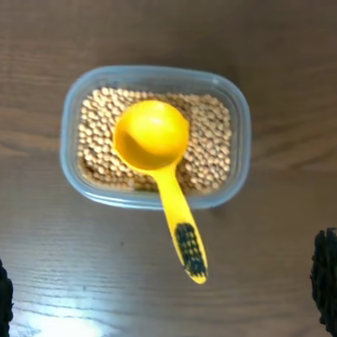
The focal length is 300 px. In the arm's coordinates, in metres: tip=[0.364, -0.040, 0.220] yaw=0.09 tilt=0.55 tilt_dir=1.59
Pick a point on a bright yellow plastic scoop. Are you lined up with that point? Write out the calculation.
Bright yellow plastic scoop: at (153, 140)
Spot straight below the gripper: (141, 225)
Gap right in the picture ≈ 0.009 m
Gap up in the picture ≈ 0.079 m
Picture right, in the arm's axes = (cos(yaw), sin(yaw)) = (cos(0.09), sin(0.09)) = (0.996, 0.090)
Picture up, in the arm's axes = (-sin(yaw), cos(yaw)) = (-0.090, 0.996)
Move = gap right × picture right + gap up × picture up = 0.009 × (0.996, 0.090) + 0.079 × (-0.090, 0.996) = (0.002, 0.079) m
Target = tip + move = (0.364, -0.040) + (0.002, 0.079) = (0.366, 0.039) m
Distance to move = √(0.002² + 0.079²) = 0.079 m
Lined up (within 0.02 m)? 0.079 ≥ 0.02, so no
